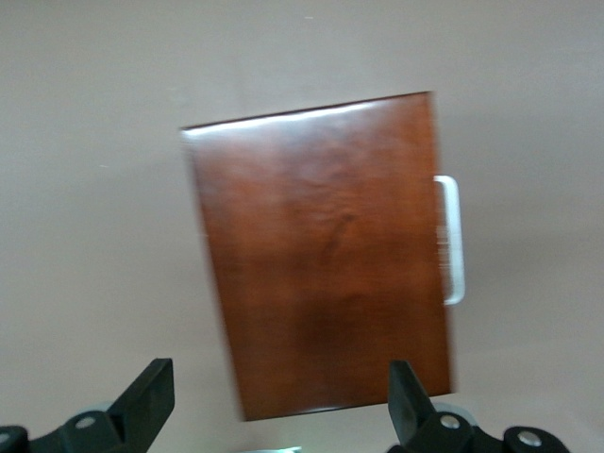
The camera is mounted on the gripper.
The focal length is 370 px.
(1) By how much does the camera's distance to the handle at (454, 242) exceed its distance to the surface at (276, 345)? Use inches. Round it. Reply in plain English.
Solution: Roughly 8 inches farther from the camera.
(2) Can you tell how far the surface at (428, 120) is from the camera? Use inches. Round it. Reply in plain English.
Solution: I'd say 15 inches.
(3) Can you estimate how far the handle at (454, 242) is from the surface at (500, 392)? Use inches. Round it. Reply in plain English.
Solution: approx 12 inches
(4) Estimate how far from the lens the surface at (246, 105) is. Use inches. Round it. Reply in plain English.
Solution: That's 22 inches.
